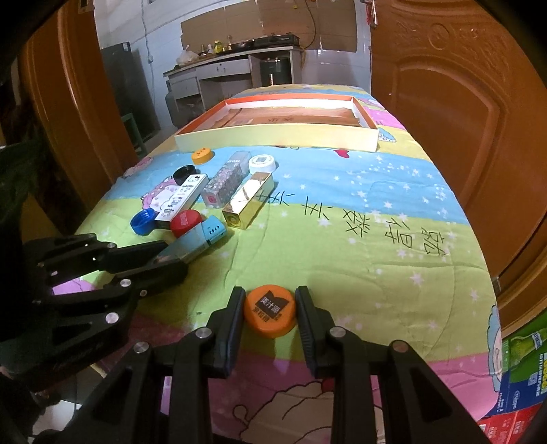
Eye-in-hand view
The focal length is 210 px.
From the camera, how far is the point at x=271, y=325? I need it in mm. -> 104 millimeters
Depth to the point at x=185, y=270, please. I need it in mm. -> 139 millimeters
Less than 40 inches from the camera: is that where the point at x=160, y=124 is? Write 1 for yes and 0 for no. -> 0
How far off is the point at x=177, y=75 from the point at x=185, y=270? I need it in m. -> 2.079 meters
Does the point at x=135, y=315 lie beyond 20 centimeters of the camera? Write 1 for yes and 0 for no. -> 0
